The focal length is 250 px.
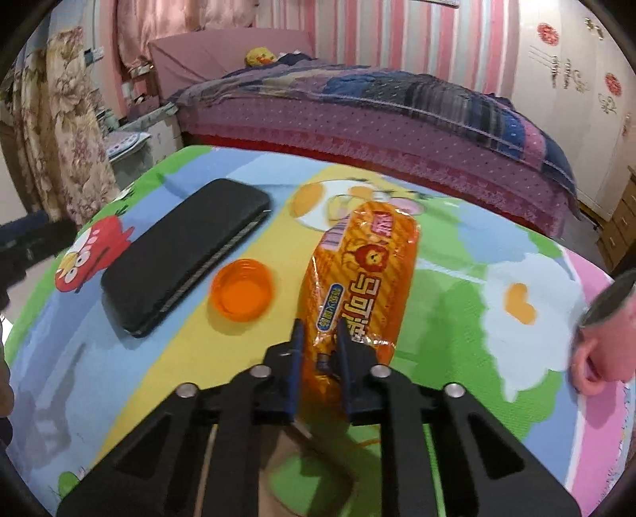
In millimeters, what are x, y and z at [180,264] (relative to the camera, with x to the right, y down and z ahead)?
(-94, 2, 149)

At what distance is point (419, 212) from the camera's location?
0.620ft

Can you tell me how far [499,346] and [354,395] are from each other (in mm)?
114

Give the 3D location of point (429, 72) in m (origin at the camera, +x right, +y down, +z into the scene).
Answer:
(1.150, -1.958, 1.794)

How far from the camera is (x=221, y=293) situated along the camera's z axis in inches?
5.67

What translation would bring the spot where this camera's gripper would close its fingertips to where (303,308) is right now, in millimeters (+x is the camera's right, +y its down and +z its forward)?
(-9, -11, 1)

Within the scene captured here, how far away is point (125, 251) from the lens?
159 mm

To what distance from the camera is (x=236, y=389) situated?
65 millimetres

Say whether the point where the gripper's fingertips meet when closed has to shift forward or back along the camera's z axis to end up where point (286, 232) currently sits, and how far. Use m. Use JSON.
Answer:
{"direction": "forward", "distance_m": 0.056}

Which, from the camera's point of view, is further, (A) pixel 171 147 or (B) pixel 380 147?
(A) pixel 171 147

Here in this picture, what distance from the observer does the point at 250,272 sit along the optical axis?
5.87 inches

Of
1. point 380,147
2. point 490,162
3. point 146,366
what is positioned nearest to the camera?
point 146,366

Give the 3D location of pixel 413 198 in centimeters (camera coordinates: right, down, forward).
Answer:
(8.3, -5.5, 20.0)

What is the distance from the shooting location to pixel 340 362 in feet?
0.286

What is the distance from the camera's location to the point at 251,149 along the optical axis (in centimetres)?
110.8

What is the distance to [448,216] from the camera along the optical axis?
186 millimetres

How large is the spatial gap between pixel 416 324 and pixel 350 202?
0.369ft

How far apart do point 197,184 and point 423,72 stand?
108.36 inches

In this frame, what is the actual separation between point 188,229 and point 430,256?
18.3cm

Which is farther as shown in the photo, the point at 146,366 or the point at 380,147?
the point at 380,147

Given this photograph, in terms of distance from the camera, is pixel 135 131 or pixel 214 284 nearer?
pixel 214 284

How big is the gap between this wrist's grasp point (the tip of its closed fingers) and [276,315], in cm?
2.8

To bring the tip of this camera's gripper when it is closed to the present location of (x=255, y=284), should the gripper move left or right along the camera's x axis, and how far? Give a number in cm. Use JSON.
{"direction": "left", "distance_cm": 4.0}

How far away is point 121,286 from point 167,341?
0.202 feet

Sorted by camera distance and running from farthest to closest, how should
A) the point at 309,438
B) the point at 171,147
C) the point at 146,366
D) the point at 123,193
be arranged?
the point at 171,147 > the point at 123,193 > the point at 146,366 > the point at 309,438

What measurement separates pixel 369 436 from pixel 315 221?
0.152 meters

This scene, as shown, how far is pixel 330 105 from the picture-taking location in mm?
785
